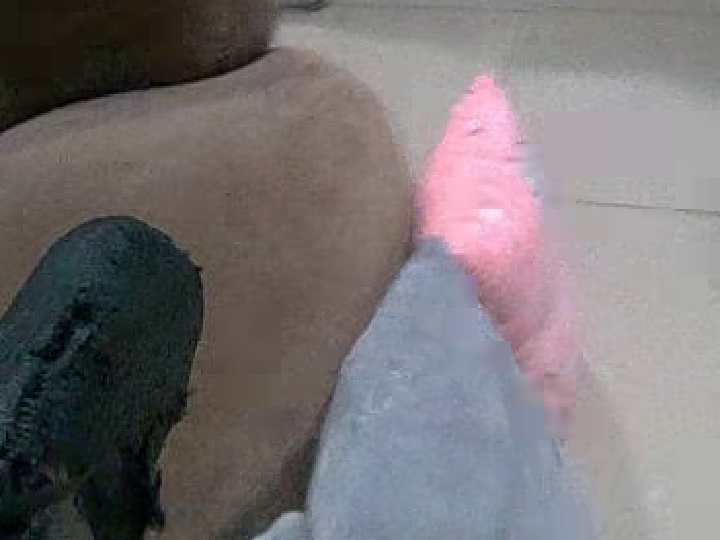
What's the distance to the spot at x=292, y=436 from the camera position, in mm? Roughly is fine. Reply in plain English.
595 mm or so.
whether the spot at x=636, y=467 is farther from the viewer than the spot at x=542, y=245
yep
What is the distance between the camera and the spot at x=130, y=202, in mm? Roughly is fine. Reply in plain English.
Roughly 733 mm.
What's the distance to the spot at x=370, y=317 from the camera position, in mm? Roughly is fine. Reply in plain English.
It's about 659 mm away.
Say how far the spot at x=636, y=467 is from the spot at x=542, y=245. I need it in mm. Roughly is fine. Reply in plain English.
Roughly 303 mm in a straight line.
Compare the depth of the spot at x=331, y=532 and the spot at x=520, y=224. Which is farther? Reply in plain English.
Farther: the spot at x=520, y=224
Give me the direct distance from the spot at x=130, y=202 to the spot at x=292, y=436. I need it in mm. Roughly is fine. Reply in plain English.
My estimate is 269 mm.
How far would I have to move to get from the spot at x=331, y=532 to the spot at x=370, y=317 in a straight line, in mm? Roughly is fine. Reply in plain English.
About 191 mm apart.
